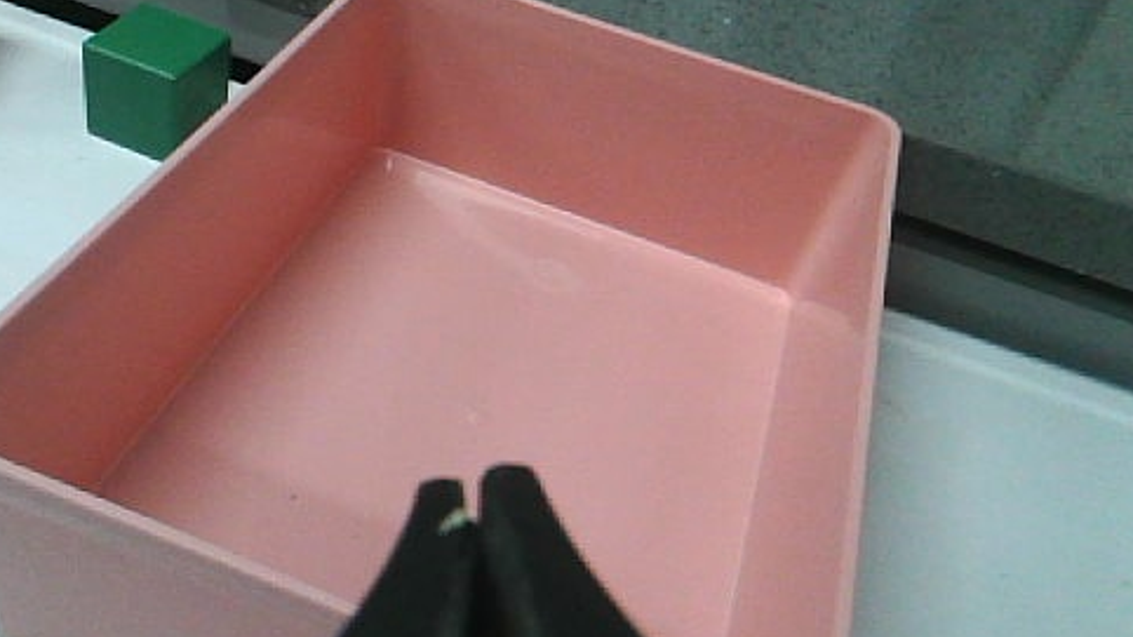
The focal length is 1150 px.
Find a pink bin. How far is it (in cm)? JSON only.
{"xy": [494, 226], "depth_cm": 54.7}
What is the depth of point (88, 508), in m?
0.277
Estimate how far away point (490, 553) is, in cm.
9.5
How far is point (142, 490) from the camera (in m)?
0.398
